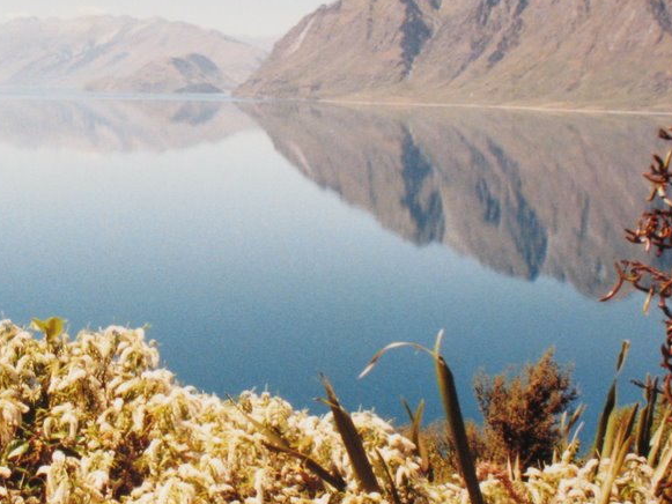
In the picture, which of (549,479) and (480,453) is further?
(480,453)

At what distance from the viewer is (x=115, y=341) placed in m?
4.76

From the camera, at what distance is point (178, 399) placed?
4.42 m

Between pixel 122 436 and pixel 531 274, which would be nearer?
pixel 122 436

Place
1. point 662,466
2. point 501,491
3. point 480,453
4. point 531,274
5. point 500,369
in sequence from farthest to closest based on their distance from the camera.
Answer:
point 531,274 → point 500,369 → point 480,453 → point 501,491 → point 662,466

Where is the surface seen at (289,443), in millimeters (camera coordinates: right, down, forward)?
(-315, 1260, 4772)

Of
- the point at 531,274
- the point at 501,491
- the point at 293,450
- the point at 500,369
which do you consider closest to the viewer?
the point at 293,450

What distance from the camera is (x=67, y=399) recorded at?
442 cm

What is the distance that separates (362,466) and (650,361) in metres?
48.2

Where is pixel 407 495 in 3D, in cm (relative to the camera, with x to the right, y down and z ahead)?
(45, 157, 478)

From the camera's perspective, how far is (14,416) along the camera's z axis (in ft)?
13.2

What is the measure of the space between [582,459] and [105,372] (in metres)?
5.48

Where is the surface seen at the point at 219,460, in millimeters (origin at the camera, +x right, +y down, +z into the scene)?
(-700, 1239, 4259)

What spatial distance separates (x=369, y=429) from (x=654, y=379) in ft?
8.87

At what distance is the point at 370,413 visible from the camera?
4.97 metres

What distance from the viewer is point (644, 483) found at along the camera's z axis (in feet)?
14.8

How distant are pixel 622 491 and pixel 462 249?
76.1 metres

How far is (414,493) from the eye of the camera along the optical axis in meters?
4.80

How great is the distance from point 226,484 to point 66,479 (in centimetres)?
90

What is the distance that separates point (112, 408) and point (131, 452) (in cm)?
31

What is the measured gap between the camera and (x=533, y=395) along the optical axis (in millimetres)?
24997

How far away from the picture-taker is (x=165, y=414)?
4348mm
